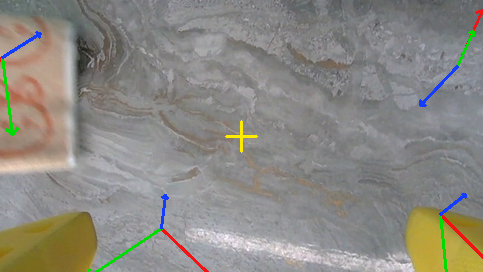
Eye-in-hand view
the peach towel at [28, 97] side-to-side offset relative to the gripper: Left: 169 millimeters
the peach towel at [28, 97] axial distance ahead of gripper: 151 millimeters
